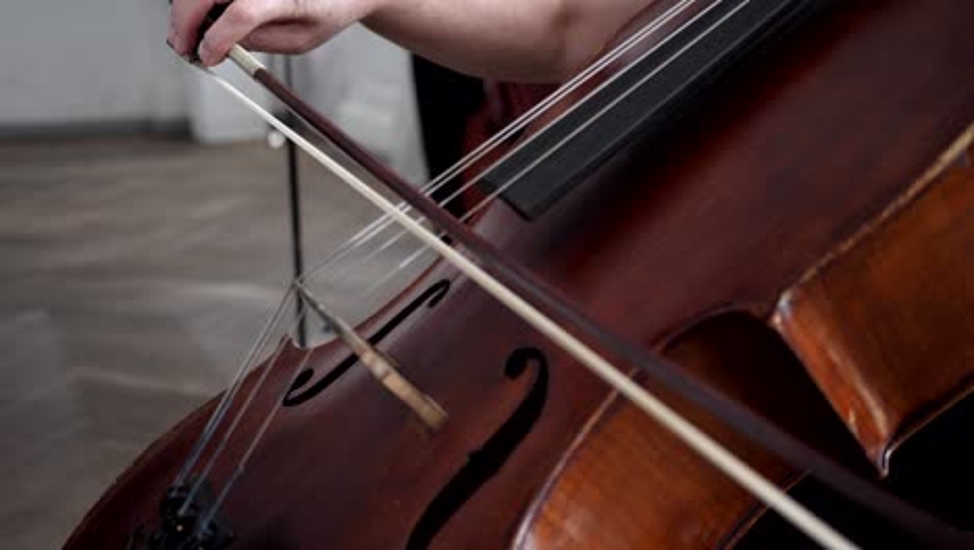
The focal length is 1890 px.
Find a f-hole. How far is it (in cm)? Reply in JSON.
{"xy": [352, 359], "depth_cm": 105.9}
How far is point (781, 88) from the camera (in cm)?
98.7
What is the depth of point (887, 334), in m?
0.925
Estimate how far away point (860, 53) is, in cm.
98.1
